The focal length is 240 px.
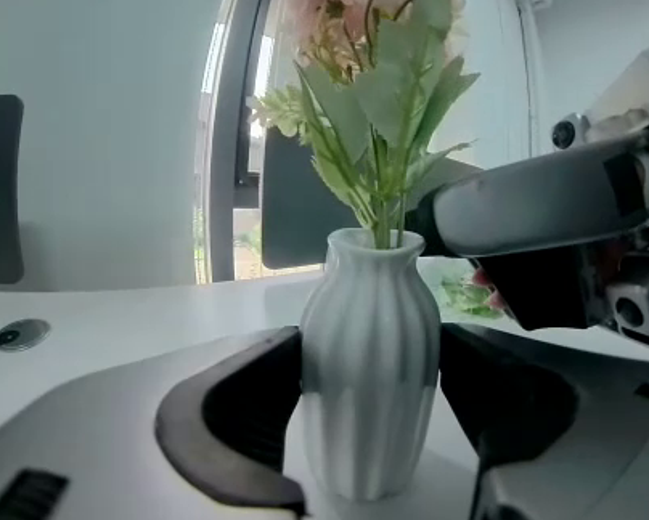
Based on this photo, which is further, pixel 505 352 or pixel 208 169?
pixel 208 169

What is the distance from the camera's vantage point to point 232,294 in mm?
336

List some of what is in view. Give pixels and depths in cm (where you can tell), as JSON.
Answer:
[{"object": "white ribbed vase", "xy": [368, 321], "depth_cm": 9.0}, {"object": "white tabletop", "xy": [97, 312]}]

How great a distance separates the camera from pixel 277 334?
0.353 ft

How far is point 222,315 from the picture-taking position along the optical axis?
0.920ft

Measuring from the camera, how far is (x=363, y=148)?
3.48 inches

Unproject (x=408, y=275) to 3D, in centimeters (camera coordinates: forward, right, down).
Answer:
(9.4, 3.3, 0.7)

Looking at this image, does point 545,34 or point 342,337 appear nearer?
point 342,337

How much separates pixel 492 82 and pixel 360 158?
1.257m

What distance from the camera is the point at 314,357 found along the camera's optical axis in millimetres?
101

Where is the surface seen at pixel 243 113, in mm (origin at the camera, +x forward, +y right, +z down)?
(550, -223, -369)

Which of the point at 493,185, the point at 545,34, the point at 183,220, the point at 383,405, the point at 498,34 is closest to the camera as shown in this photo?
the point at 493,185

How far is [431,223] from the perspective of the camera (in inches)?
3.11

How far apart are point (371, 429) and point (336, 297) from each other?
0.060 meters

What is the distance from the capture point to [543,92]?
1.040m

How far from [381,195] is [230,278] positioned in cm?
61.8

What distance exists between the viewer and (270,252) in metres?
0.372

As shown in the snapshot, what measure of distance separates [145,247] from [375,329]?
1.661 feet
